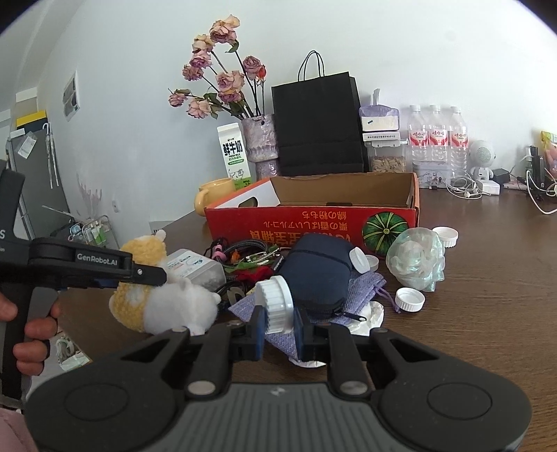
| range offset pixel [267, 81] behind pixel [327, 67] | 101 mm |
| range offset pixel [133, 177] behind pixel [185, 137] | 280 mm |
| range offset pixel [288, 227] behind pixel [408, 365] | 298 mm |
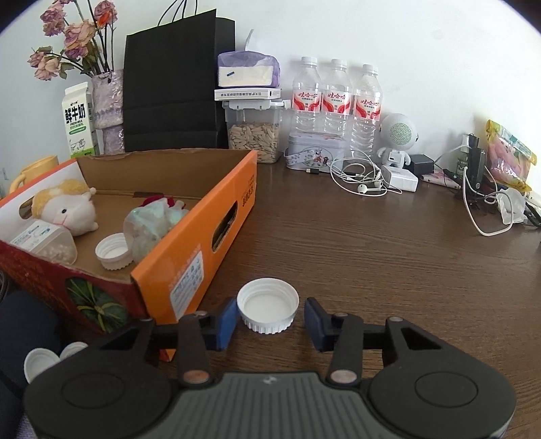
| range offset pixel [321, 77] behind pixel [380, 295] | 238 mm |
| range offset pixel [185, 158] behind pixel [72, 297] | 174 mm |
| range offset pixel [101, 128] behind pixel [343, 239] | 221 mm |
